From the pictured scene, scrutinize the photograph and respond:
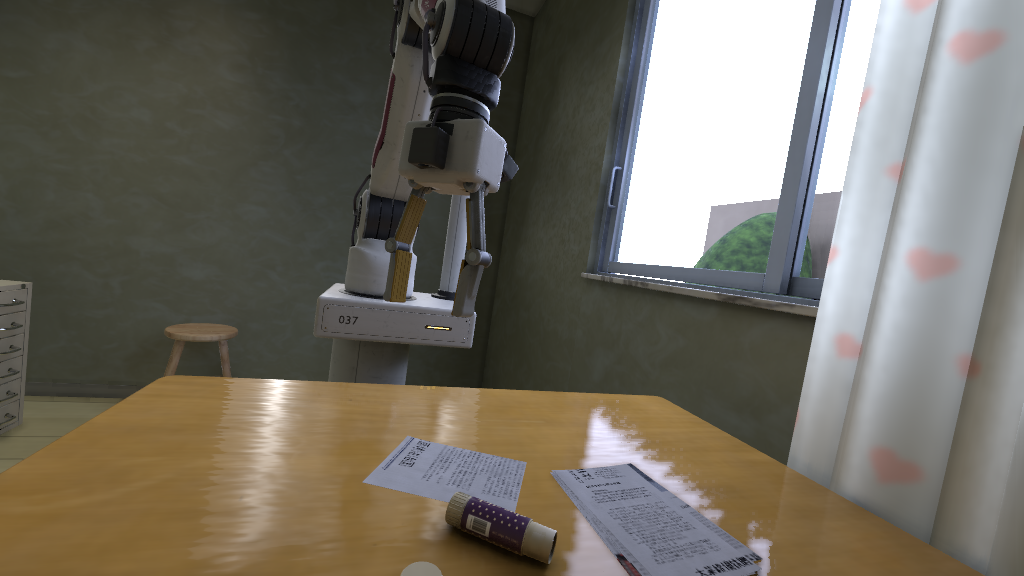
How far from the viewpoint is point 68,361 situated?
2054 mm

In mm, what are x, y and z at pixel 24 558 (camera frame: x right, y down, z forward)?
(-293, 162, 244)

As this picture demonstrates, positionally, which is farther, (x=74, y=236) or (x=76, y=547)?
(x=74, y=236)

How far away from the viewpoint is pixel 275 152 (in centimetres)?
223.0

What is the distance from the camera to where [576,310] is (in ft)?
5.16

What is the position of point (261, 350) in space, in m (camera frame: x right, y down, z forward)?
(-1.421, 0.355, 2.310)

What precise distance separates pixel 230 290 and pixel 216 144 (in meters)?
0.78

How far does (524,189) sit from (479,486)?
2113 mm

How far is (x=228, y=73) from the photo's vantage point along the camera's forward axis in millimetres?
2130

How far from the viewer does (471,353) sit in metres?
2.68

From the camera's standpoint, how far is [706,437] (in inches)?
24.10

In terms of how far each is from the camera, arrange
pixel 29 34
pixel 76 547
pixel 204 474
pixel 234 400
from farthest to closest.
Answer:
pixel 29 34, pixel 234 400, pixel 204 474, pixel 76 547

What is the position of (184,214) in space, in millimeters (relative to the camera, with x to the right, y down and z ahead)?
(-1718, -386, 2136)

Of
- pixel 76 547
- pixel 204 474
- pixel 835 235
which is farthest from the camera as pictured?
pixel 835 235

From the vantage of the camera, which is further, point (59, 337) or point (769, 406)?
point (59, 337)

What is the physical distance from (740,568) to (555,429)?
26.5 centimetres

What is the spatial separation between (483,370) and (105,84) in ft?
8.13

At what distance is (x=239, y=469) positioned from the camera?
0.36 meters

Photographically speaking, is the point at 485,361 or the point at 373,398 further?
the point at 485,361

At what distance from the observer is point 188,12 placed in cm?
205.4

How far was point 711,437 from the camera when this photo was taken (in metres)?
0.61

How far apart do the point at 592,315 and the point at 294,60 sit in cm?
212.5

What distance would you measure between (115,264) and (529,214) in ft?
7.01
